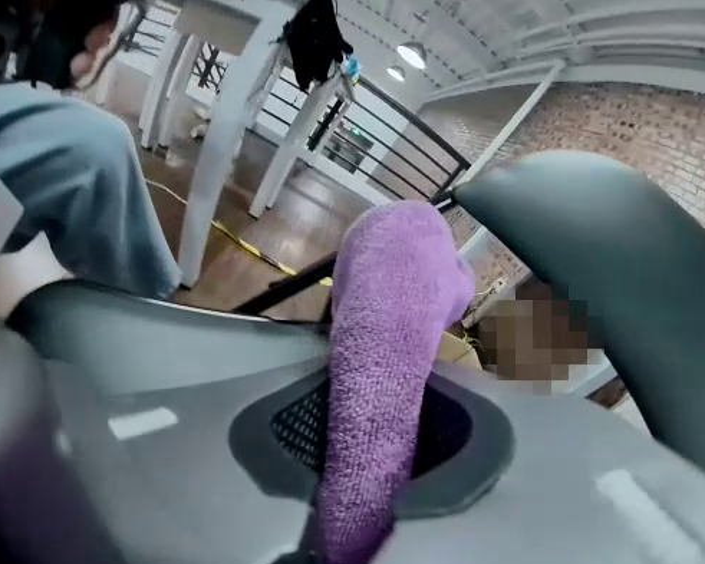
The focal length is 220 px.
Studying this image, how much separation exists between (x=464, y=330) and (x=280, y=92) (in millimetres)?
2636

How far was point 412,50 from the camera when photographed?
1.937 meters

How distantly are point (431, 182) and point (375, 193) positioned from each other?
0.657m

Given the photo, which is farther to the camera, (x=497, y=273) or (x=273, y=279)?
(x=497, y=273)

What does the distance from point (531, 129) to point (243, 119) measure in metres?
2.428

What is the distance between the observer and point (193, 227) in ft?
1.434

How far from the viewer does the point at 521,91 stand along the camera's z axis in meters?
1.506

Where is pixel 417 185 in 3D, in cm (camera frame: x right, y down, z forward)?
(72.5, -108.6, 222.4)

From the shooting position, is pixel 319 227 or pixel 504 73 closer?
pixel 319 227

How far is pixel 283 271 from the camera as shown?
34.28 inches

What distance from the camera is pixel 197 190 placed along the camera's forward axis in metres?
0.382

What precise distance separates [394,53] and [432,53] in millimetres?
1307

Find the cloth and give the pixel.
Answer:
(381, 359)

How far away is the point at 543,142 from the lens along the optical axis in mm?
1196

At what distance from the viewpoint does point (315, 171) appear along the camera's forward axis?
1904 mm

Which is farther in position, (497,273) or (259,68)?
(497,273)

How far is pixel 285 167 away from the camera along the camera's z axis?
0.853 meters

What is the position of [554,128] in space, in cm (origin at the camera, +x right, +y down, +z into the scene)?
(172.3, -126.6, 108.7)
